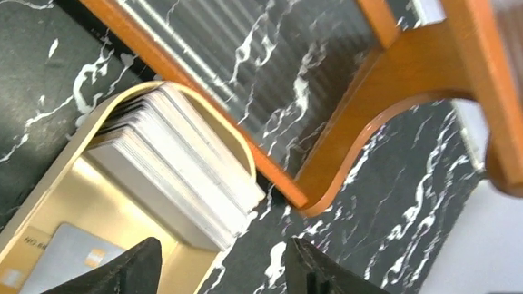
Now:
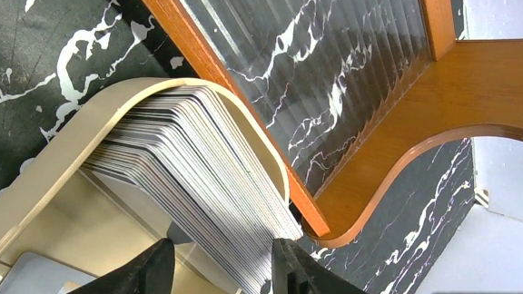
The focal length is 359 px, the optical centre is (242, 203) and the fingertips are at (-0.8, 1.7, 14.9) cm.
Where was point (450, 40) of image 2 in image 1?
[395, 31]
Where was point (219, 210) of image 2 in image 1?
[187, 169]
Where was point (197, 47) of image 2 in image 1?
[163, 62]
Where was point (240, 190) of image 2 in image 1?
[202, 155]
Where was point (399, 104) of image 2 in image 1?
[359, 91]
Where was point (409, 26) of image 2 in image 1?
[356, 26]
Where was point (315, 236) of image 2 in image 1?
[296, 207]
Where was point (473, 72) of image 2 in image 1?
[416, 52]
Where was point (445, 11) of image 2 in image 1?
[382, 9]
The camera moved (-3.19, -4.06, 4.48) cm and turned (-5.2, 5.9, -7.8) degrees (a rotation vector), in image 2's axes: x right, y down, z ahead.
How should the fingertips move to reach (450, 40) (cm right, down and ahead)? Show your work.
In image 1: (395, 31)
Lens distortion: small
With the camera's turn undone = (395, 31) rotated by (5.2, -5.9, 7.8) degrees = (383, 18)
Parallax in x = 383 - 450 = -67 px
Pixels from centre = 383 - 242 = 141 px
Depth = (focal length × move right - pixels from centre × move ahead) / parallax = (359 × (-3.19) - 141 × 4.48) / (-67) = (-1145.21 - 631.68) / (-67) = -1776.89 / (-67) = 26.5 cm
Right of the camera ≈ 15.6 cm
Down from the camera ≈ -12.3 cm
From the fingertips = (right, down, depth) - fingertips = (15.6, -12.3, 26.5) - (-0.8, 1.7, 14.9) = (16.4, -14.0, 11.6) cm
Between the fingers? no
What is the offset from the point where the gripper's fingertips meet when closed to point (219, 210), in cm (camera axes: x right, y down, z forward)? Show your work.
In image 1: (187, 169)
Lens distortion: small
With the camera's turn undone = (187, 169) rotated by (5.2, -5.9, 7.8) degrees = (155, 125)
Parallax in y = 125 - 210 = -85 px
Pixels from centre = 125 - 203 = -78 px
Depth = (focal length × move down - pixels from centre × move ahead) / parallax = (359 × (-4.06) - (-78) × 4.48) / (-85) = (-1457.54 - (-349.44)) / (-85) = -1108.1 / (-85) = 13.0 cm
Right of the camera = (x - centre x) × depth / focal length = (219 - 242) × 13.0 / 359 = -0.8 cm
Down from the camera = (y - centre y) × depth / focal length = (210 - 203) × 13.0 / 359 = 0.3 cm
From the fingertips = (right, down, depth) - fingertips = (-0.8, 0.3, 13.0) - (-0.8, 1.7, 14.9) = (0.0, -1.4, -1.9) cm
Between the fingers? no
